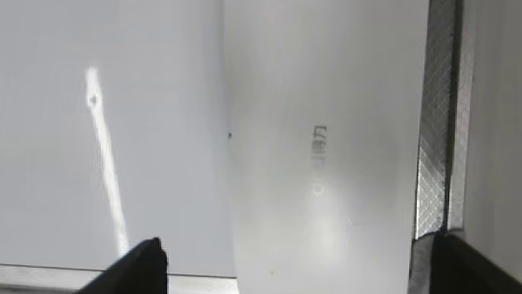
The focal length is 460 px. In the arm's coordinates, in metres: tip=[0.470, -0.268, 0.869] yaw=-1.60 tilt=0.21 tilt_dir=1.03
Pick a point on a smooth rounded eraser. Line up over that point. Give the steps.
Smooth rounded eraser: pixel (322, 141)
Spot straight below the gripper: (315, 208)
Error right in the picture ≈ 0.002 m
Error up in the picture ≈ 0.024 m
Picture right, in the arm's axes = (cos(yaw), sin(yaw)) = (cos(-1.60), sin(-1.60)) = (-0.029, -1.000)
Picture up, in the arm's axes = (-sin(yaw), cos(yaw)) = (1.000, -0.029)
Move = error right × picture right + error up × picture up = 0.002 × (-0.029, -1.000) + 0.024 × (1.000, -0.029) = (0.024, -0.003) m
Target = tip + move = (0.470, -0.268) + (0.024, -0.003) = (0.494, -0.271) m
Distance to move = √(0.024² + (-0.003)²) = 0.024 m
Lined up before moving (within 0.02 m)? 0.024 ≥ 0.02, so no
